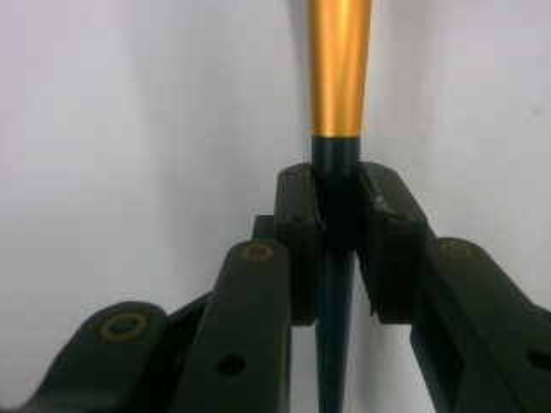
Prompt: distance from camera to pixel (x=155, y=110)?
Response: Roughly 13.4 centimetres from the viewpoint.

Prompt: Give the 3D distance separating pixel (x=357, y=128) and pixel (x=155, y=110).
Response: ~8.0 centimetres

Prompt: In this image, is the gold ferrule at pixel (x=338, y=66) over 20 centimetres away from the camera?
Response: Nope.

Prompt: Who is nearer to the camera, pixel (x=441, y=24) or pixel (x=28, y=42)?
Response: Pretty sure it's pixel (x=441, y=24).

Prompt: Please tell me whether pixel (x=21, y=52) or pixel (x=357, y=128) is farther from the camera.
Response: Pixel (x=21, y=52) is deeper.

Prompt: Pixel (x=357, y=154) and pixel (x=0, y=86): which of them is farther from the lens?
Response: Pixel (x=0, y=86) is deeper.

